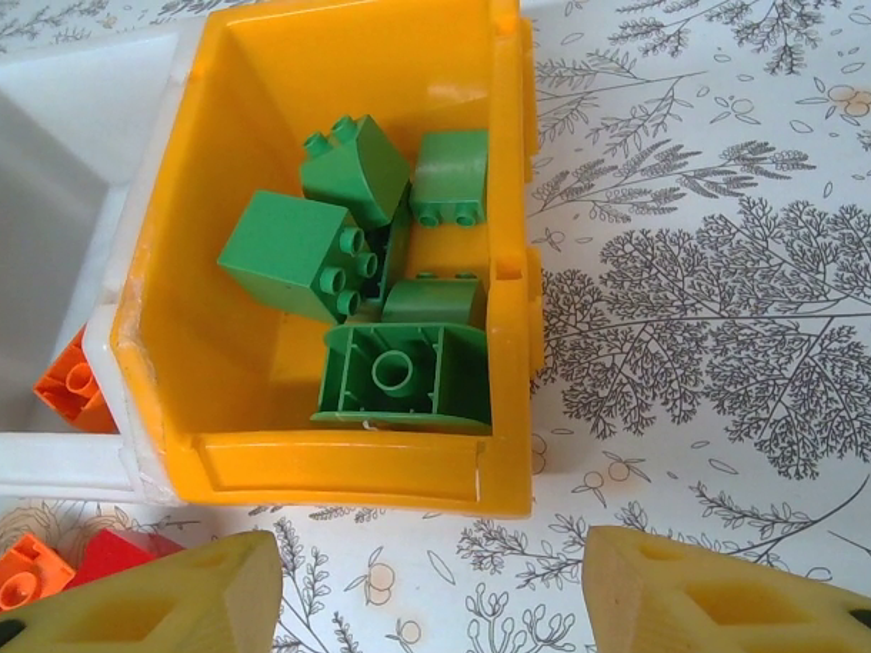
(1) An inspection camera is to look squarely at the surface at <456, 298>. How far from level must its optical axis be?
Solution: 66°
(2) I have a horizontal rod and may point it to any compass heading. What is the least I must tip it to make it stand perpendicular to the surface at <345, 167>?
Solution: 56°
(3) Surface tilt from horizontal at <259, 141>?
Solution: 87°
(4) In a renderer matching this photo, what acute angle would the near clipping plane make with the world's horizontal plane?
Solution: 27°
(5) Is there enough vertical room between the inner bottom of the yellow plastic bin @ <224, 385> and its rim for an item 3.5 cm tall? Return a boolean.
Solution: true
